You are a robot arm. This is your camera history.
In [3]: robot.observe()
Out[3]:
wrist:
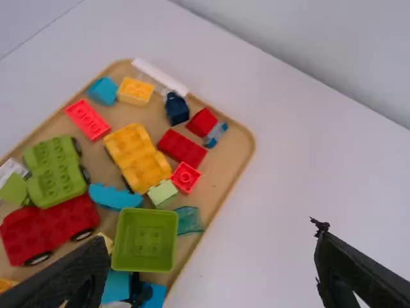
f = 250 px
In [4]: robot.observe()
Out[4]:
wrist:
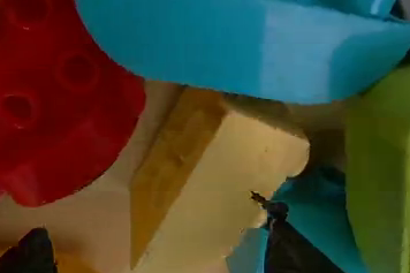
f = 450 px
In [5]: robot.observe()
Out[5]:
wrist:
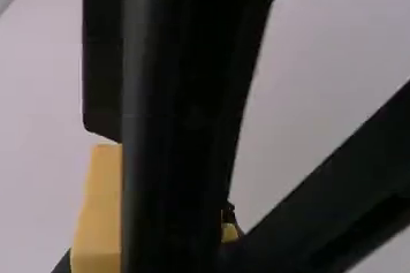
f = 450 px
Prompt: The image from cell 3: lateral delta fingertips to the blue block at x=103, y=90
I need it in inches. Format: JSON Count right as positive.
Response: {"right_in": -6.1}

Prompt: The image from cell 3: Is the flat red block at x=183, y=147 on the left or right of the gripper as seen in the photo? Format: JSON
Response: {"estimate": "left"}

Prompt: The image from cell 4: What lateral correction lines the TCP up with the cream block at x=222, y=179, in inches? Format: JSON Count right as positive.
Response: {"right_in": 0.5}

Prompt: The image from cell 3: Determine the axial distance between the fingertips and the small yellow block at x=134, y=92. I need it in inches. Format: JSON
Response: {"estimate_in": 12.1}

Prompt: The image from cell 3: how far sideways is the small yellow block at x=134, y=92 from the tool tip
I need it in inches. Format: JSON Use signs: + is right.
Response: {"right_in": -4.5}

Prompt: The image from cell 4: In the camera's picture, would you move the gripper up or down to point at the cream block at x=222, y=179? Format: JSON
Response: {"estimate": "up"}

